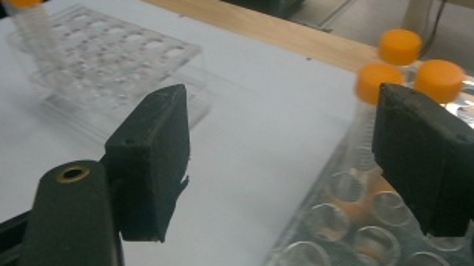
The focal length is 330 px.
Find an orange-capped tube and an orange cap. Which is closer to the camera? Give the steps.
Orange-capped tube: pixel (439, 75), depth ≈ 15.3 cm
Orange cap: pixel (399, 46), depth ≈ 17.5 cm
Compare the depths: 15.3 < 17.5
Closer to the camera: orange-capped tube
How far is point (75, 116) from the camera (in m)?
0.318
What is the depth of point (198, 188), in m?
0.259
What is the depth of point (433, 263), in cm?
14.4
